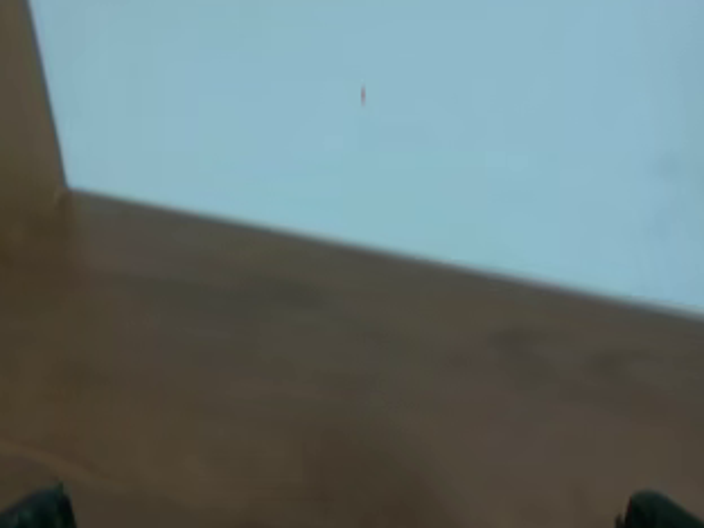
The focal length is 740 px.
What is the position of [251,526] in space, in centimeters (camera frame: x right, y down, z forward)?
(-6.9, 17.9, 49.6)

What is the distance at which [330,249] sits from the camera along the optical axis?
0.773 meters

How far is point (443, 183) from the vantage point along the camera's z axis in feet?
2.299

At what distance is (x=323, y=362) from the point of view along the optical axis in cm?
63.2

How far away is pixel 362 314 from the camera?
685 mm

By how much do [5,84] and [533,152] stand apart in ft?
1.678

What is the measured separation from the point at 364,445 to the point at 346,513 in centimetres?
6.3

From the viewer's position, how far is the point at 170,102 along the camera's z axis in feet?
2.434

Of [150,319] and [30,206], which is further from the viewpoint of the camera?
[30,206]

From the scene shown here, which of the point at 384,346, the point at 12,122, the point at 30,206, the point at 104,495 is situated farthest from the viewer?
the point at 30,206

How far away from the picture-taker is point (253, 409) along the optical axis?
58.4 centimetres

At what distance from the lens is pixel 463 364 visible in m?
0.634

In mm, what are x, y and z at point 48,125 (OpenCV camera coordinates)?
(-329, -150, 789)

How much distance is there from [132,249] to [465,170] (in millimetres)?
352

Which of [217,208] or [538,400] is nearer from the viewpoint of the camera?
[538,400]

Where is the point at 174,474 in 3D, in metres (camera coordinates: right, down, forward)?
(-0.129, 0.153, 0.529)

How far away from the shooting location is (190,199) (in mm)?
806

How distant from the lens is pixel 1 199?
0.747 metres

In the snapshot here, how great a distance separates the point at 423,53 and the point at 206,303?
0.303 meters

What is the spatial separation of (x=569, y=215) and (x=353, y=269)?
0.713ft

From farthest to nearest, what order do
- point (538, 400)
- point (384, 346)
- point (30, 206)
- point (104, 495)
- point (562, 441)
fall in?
point (30, 206)
point (384, 346)
point (538, 400)
point (562, 441)
point (104, 495)

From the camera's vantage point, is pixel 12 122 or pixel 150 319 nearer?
pixel 150 319

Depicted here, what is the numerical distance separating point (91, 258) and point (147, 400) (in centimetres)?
22.2
